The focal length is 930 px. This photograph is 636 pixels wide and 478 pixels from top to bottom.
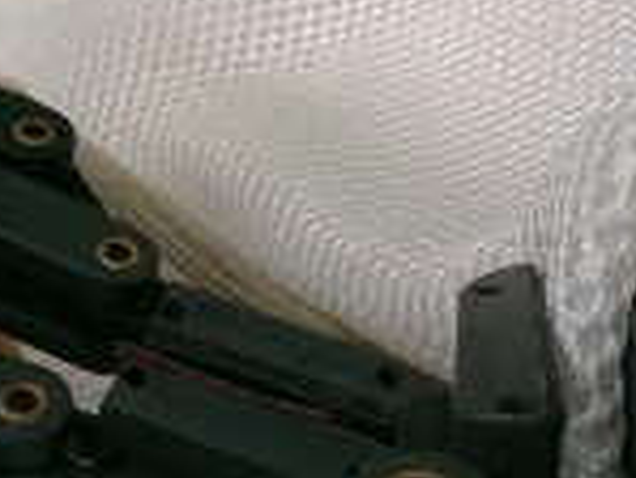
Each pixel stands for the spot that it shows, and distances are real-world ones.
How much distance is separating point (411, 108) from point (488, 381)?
0.110m

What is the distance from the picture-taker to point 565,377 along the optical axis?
92 mm

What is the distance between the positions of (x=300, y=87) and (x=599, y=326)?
116 millimetres

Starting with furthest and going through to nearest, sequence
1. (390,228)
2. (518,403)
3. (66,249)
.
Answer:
(390,228)
(66,249)
(518,403)

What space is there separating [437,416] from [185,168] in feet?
0.380

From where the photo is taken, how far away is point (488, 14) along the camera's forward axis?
7.35 inches

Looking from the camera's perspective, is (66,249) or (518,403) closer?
(518,403)

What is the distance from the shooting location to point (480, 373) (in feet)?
0.275

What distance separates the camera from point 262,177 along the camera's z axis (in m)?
0.187

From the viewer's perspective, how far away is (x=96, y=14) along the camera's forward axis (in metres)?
0.225

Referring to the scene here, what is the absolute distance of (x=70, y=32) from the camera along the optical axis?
0.228 metres

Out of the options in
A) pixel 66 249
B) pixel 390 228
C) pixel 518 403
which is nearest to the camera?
pixel 518 403

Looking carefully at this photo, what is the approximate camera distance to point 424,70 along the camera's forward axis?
0.616 feet

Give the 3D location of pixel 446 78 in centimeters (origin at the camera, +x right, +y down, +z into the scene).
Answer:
(2.6, -3.2, 18.5)

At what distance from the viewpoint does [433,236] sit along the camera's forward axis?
163mm

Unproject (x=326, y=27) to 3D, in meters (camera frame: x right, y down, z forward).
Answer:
(0.003, -0.044, 0.200)

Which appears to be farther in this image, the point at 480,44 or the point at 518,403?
the point at 480,44

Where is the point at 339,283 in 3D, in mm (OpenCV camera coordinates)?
(4, 8, 164)

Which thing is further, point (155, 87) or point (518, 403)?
point (155, 87)

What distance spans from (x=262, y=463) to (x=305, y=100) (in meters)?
0.116

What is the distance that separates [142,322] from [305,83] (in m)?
0.097

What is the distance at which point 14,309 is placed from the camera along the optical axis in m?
0.138

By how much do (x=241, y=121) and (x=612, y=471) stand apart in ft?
0.420
